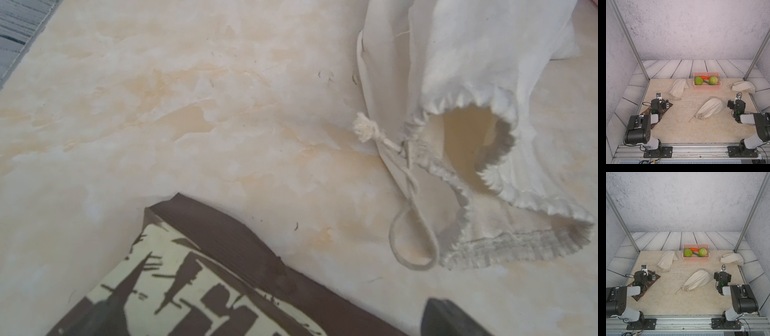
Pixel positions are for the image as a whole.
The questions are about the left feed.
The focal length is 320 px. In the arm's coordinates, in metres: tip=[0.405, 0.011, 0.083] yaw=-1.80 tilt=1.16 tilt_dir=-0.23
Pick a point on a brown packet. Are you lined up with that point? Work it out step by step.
Brown packet: pixel (230, 324)
Spot straight below the gripper: (263, 330)
Error right in the image ≈ -0.013 m
Error up in the image ≈ 0.001 m
Image right, in the arm's axes = (cos(yaw), sin(yaw)) = (cos(-1.80), sin(-1.80)) = (-0.227, -0.974)
Image up, in the arm's axes = (-sin(yaw), cos(yaw)) = (0.974, -0.227)
Move = error right × image right + error up × image up = -0.013 × (-0.227, -0.974) + 0.001 × (0.974, -0.227) = (0.004, 0.012) m
Target = tip + move = (0.405, 0.011) + (0.004, 0.012) = (0.409, 0.023) m
Distance to move = √(0.004² + 0.012²) = 0.013 m
Lined up (within 0.02 m)? 0.013 < 0.02, so yes
